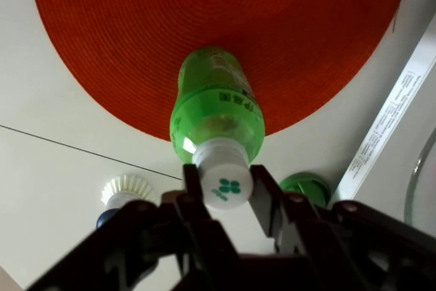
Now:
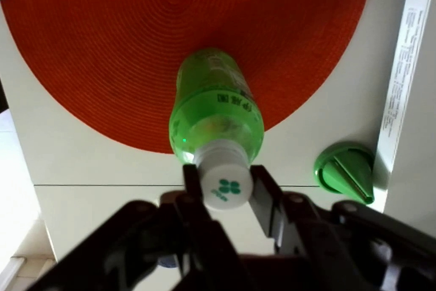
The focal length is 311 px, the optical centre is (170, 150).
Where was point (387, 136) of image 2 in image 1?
[351, 177]
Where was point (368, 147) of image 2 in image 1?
[328, 184]
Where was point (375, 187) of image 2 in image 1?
hidden
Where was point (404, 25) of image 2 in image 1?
[399, 84]
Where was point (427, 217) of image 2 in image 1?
hidden
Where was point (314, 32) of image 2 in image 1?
[321, 64]
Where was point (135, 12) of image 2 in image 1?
out of view
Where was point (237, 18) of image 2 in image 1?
[261, 25]
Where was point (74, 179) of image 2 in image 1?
[38, 130]
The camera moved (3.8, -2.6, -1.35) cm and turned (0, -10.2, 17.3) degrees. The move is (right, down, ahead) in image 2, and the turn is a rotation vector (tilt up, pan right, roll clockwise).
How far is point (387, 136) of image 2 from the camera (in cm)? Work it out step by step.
Match in image 1: (351, 177)
Lens distortion: small
Without the rotation = (351, 177) rotated by (0, 10.2, -17.3) degrees = (434, 109)
Shift in x = 434 - 387 = 47 px
Pixels from centre = 434 - 170 = 264 px
Depth = (focal length * move right - pixels from centre * move ahead) / shift = (311 * 3.8 - 264 * (-1.35)) / 47 = (1181.8 - (-356.4)) / 47 = 1538.2 / 47 = 32.7 cm
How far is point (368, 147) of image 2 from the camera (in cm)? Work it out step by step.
Match in image 1: (328, 184)
Lens distortion: small
Without the rotation = (328, 184) rotated by (0, 10.2, -17.3) degrees = (408, 125)
Shift in x = 408 - 368 = 40 px
Pixels from centre = 408 - 170 = 238 px
Depth = (focal length * move right - pixels from centre * move ahead) / shift = (311 * 3.8 - 238 * (-1.35)) / 40 = (1181.8 - (-321.3)) / 40 = 1503.1 / 40 = 37.6 cm
